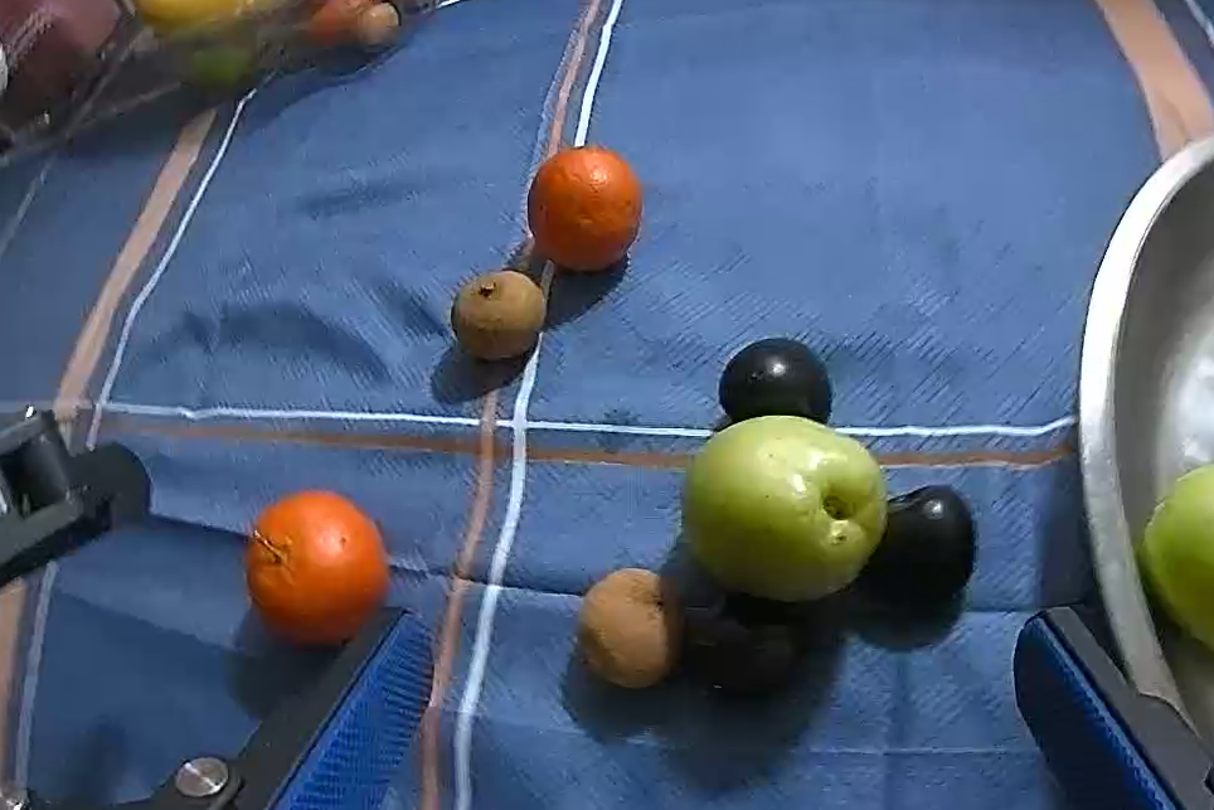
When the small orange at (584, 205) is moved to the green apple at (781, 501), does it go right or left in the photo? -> Right.
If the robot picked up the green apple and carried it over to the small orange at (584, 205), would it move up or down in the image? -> Up.
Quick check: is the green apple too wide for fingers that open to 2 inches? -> No.
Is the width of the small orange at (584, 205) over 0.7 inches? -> Yes.
